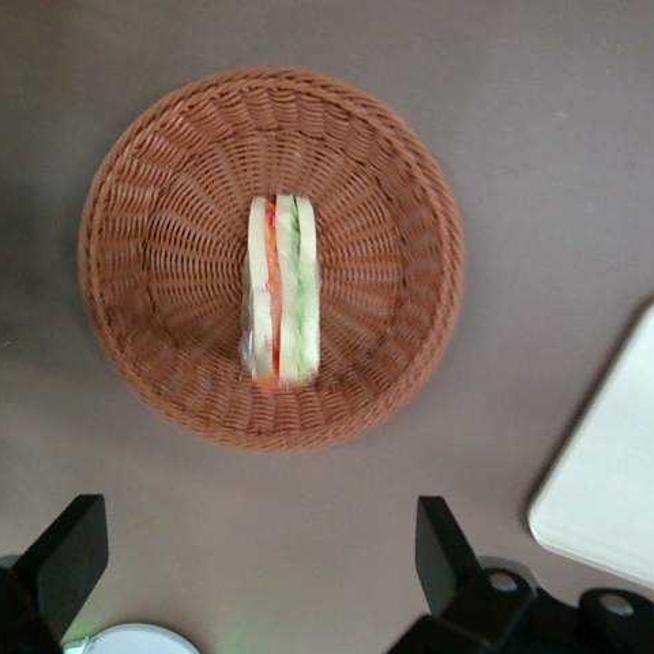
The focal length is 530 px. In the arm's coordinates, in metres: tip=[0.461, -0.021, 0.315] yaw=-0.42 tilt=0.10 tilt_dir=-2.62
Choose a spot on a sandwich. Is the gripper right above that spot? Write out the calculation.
Sandwich: at (281, 307)
Going straight down, the gripper lands at: (301, 340)
Error right in the picture ≈ -0.015 m
Error up in the picture ≈ 0.019 m
Picture right, in the arm's axes = (cos(yaw), sin(yaw)) = (cos(-0.42), sin(-0.42)) = (0.913, -0.408)
Picture up, in the arm's axes = (-sin(yaw), cos(yaw)) = (0.408, 0.913)
Move = error right · picture right + error up · picture up = -0.015 · (0.913, -0.408) + 0.019 · (0.408, 0.913) = (-0.006, 0.023) m
Goal = tip + move = (0.461, -0.021) + (-0.006, 0.023) = (0.455, 0.002) m
Distance to move = √((-0.006)² + 0.023²) = 0.024 m
Lined up (within 0.02 m)? 0.024 ≥ 0.02, so no
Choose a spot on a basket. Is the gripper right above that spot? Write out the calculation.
Basket: at (395, 177)
Going straight down, the gripper lands at: (301, 340)
Error right in the picture ≈ 0.069 m
Error up in the picture ≈ 0.106 m
Picture right, in the arm's axes = (cos(yaw), sin(yaw)) = (cos(-0.42), sin(-0.42)) = (0.913, -0.408)
Picture up, in the arm's axes = (-sin(yaw), cos(yaw)) = (0.408, 0.913)
Move = error right · picture right + error up · picture up = 0.069 · (0.913, -0.408) + 0.106 · (0.408, 0.913) = (0.106, 0.069) m
Goal = tip + move = (0.461, -0.021) + (0.106, 0.069) = (0.567, 0.048) m
Distance to move = √(0.106² + 0.069²) = 0.126 m
Lined up (within 0.02 m)? 0.126 ≥ 0.02, so no
